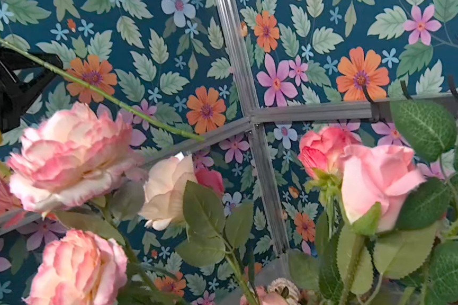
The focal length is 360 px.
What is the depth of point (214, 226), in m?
0.377
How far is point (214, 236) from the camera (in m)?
0.373
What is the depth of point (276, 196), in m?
1.070
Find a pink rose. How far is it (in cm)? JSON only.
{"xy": [79, 279], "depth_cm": 20.3}
